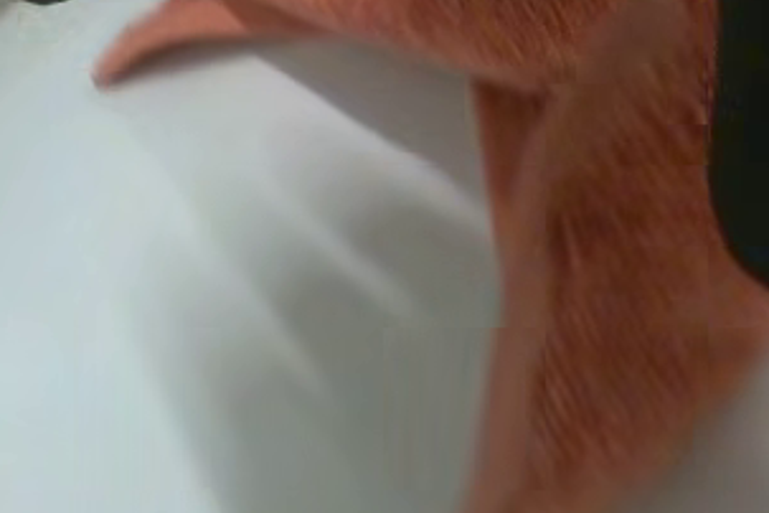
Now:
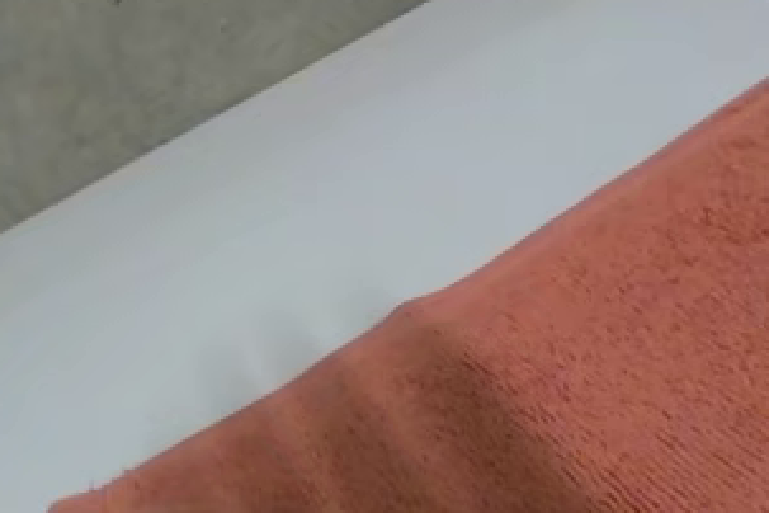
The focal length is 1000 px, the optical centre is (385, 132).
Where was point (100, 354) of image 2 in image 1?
[38, 158]
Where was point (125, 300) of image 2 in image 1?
[54, 107]
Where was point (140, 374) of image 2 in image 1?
[85, 162]
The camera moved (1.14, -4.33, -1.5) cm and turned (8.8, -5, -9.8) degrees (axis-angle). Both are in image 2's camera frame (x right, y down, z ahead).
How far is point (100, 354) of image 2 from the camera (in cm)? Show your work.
Same point in image 1: (38, 158)
Lens distortion: small
With the camera's turn undone = (38, 158) rotated by (-8.8, 5, 9.8) degrees = (117, 258)
Parallax in y = 258 − 354 = -96 px
Pixels from centre = 258 − 132 = 126 px
Depth = (focal length × move down − pixels from centre × move ahead) / parallax = (1000 × (-4.33) − 126 × (-1.5)) / (-96) = (-4330 − (-189)) / (-96) = -4141 / (-96) = 43.1 cm
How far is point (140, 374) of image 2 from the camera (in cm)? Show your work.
Same point in image 1: (85, 162)
Lens distortion: small
With the camera's turn undone = (85, 162) rotated by (-8.8, 5, 9.8) degrees = (161, 271)
Parallax in y = 271 − 374 = -103 px
Pixels from centre = 271 − 132 = 139 px
Depth = (focal length × move down − pixels from centre × move ahead) / parallax = (1000 × (-4.33) − 139 × (-1.5)) / (-103) = (-4330 − (-208.5)) / (-103) = -4121.5 / (-103) = 40.0 cm
